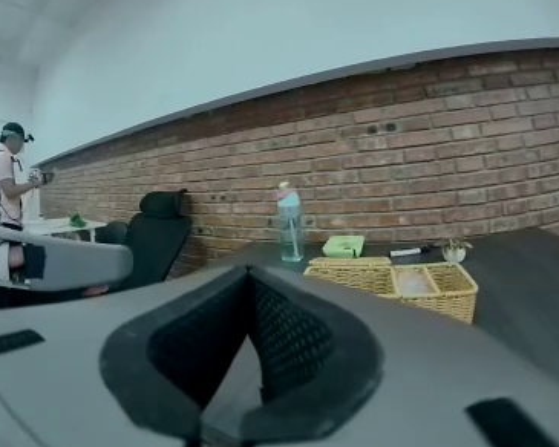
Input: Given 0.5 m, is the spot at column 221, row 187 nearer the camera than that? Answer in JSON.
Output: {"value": false}
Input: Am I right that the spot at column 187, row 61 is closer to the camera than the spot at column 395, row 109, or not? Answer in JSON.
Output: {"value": false}
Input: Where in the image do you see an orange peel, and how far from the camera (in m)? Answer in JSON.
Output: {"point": null, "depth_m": null}
